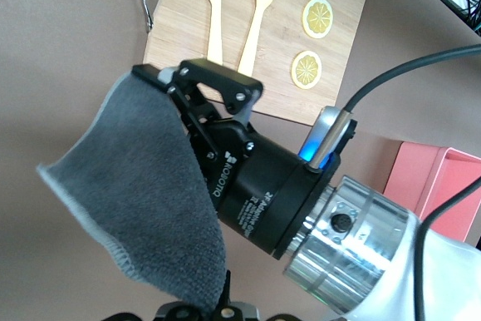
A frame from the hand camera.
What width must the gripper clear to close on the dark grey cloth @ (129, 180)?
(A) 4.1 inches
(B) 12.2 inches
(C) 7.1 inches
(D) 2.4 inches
(D) 2.4 inches
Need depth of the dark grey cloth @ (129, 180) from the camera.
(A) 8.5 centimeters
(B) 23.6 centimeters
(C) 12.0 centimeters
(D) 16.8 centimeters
(D) 16.8 centimeters
